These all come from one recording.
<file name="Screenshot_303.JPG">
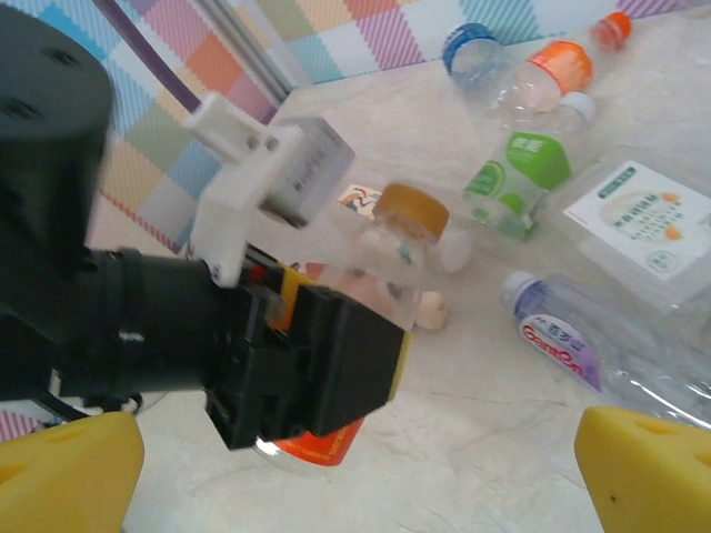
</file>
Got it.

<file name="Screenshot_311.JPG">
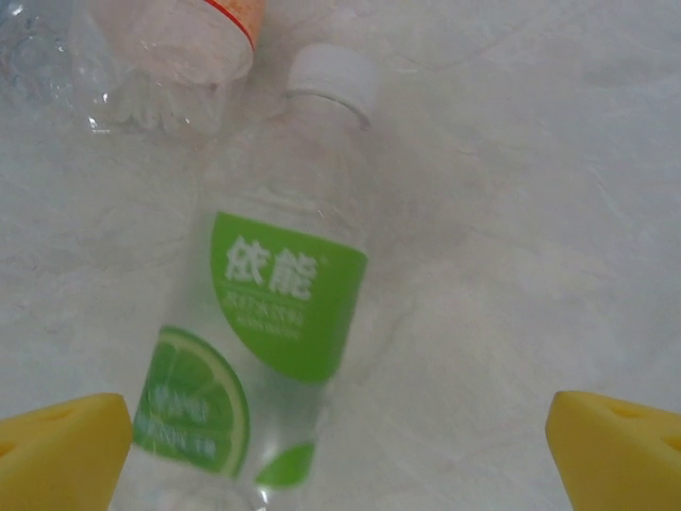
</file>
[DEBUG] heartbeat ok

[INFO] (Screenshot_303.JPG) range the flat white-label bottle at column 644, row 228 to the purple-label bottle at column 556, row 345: 9.8 centimeters
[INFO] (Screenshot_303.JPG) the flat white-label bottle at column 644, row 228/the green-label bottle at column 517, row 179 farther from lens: the green-label bottle
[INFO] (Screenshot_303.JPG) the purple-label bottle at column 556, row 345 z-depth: 27.7 centimeters
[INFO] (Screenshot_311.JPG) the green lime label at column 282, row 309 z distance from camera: 11.6 centimeters
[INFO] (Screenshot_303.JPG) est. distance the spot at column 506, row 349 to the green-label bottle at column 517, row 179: 13.9 centimeters
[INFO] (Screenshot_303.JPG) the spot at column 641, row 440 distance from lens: 7.3 centimeters
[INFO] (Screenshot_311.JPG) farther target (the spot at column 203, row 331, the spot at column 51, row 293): the spot at column 51, row 293
